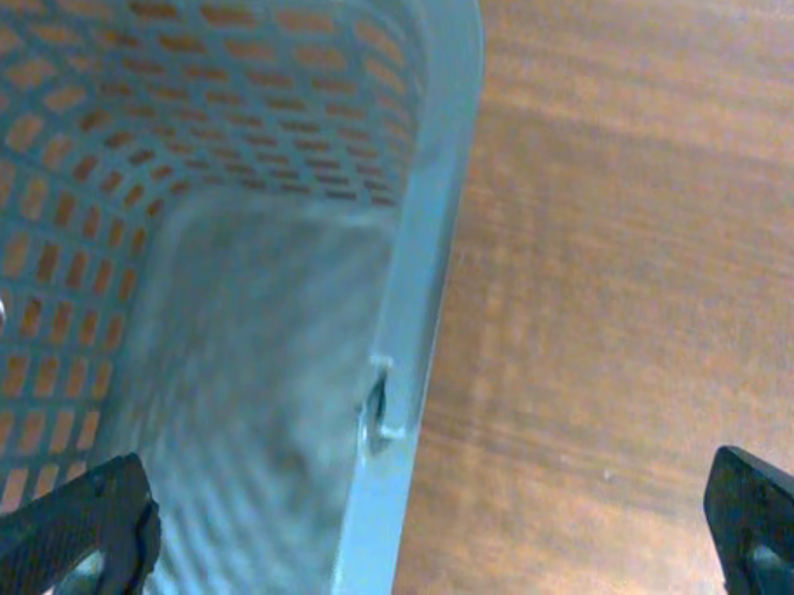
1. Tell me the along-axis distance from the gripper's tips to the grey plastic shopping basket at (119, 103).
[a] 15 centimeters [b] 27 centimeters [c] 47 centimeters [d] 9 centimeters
b
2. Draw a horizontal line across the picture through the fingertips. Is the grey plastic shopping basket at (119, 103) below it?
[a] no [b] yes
a
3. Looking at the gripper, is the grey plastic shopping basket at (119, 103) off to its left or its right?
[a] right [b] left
b
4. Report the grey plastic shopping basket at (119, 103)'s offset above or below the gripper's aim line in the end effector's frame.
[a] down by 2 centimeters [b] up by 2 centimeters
b
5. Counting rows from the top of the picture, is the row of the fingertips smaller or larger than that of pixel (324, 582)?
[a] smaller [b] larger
a
